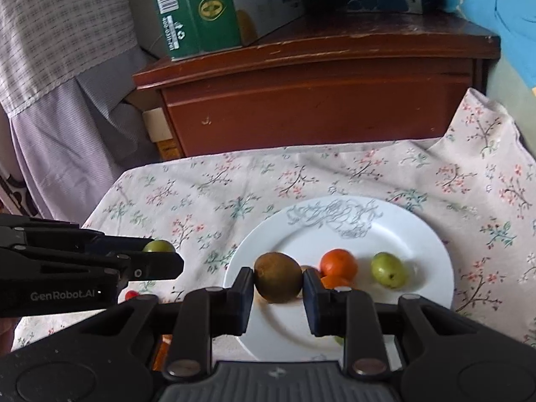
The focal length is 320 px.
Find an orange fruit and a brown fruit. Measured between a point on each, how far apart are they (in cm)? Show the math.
Orange fruit: pixel (340, 263), depth ~ 25.6 cm
Brown fruit: pixel (276, 272), depth ~ 14.1 cm
Gap across the image ~ 5.6 cm
Depth gap = 25.6 - 14.1 = 11.5 cm
Straight-line distance = sqrt(gap across the image**2 + depth gap**2) = sqrt(5.6**2 + 11.5**2) = 12.8 cm
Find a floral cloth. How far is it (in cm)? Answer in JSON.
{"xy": [530, 274], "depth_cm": 20.7}
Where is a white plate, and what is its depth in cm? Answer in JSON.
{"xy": [366, 227], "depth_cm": 31.4}
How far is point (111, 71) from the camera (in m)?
0.575
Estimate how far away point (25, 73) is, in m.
0.451
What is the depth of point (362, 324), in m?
0.075
